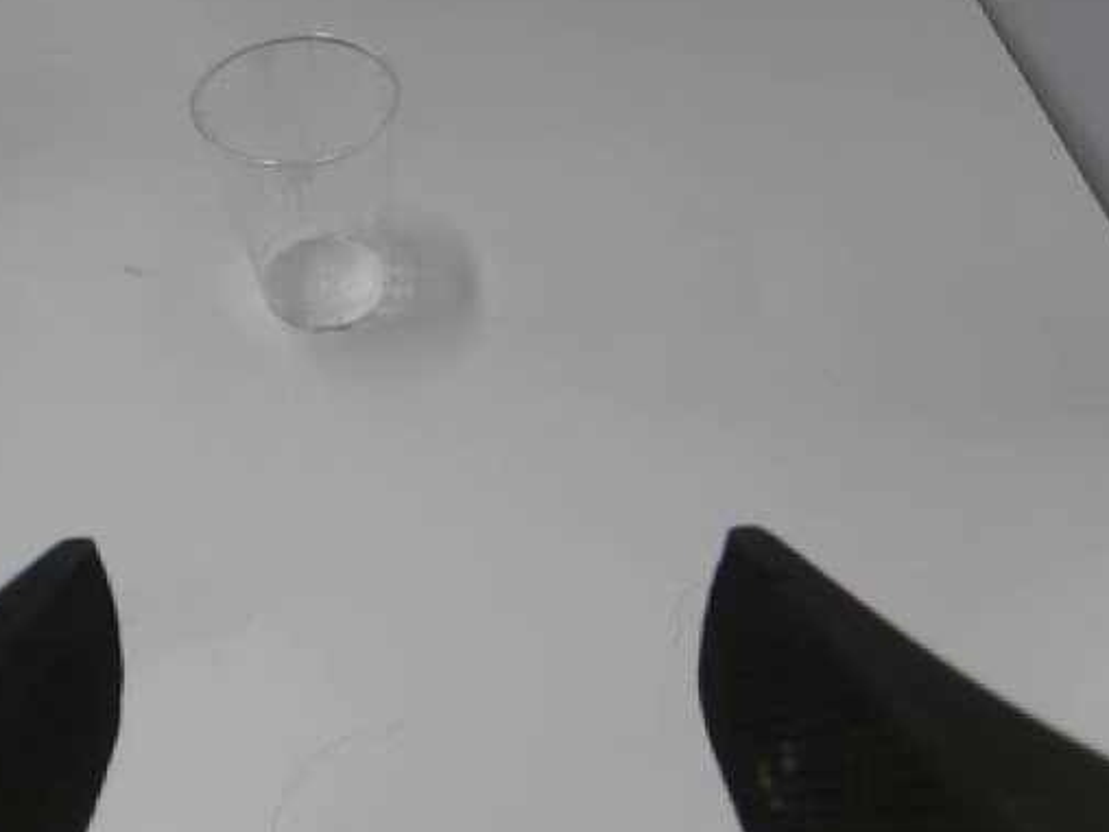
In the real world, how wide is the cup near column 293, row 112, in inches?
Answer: Around 2.5 inches, I'd say.
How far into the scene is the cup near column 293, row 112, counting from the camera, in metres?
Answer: I'd say 0.409 metres.
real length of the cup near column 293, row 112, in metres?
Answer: 0.106 metres, roughly.
